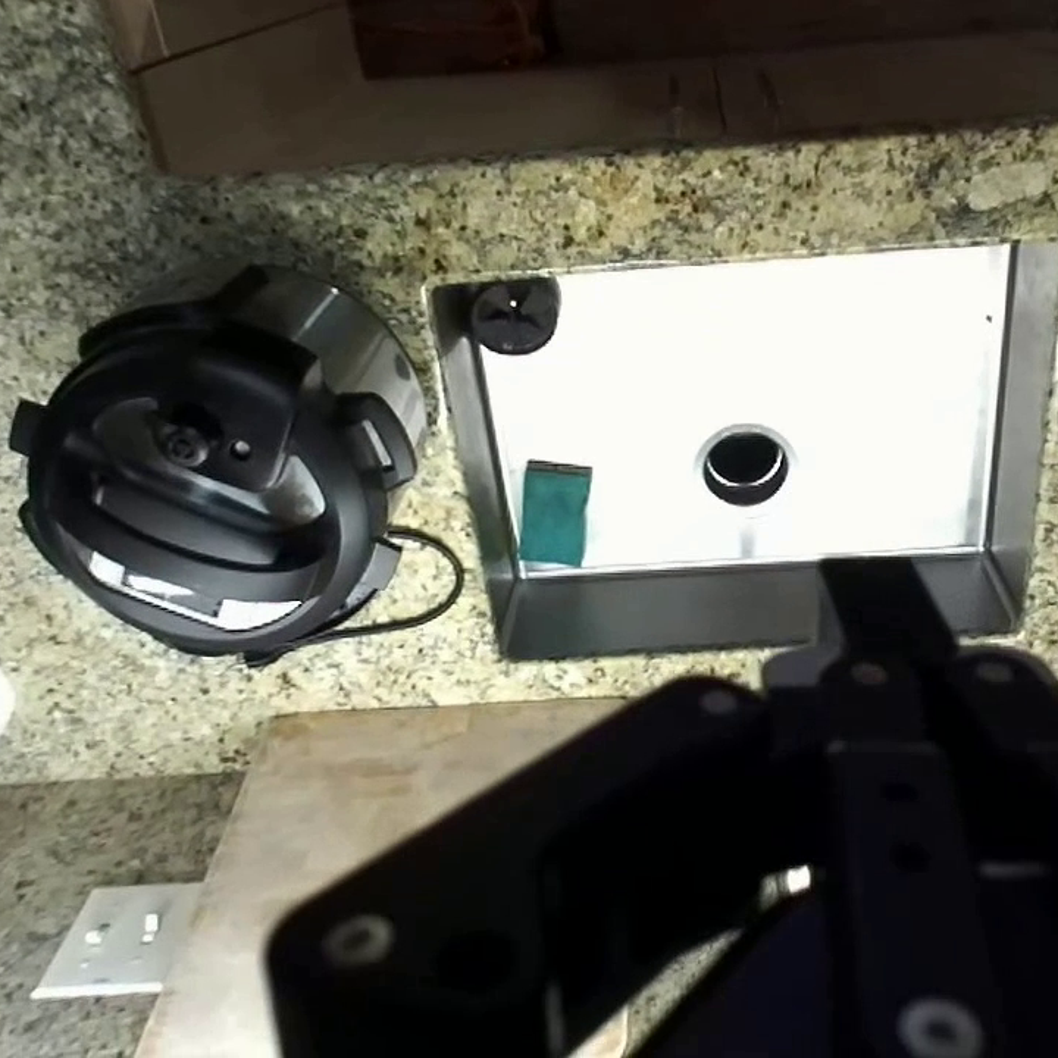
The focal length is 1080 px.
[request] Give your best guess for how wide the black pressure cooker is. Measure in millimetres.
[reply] ~246mm
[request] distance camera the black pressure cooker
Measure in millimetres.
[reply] ~661mm
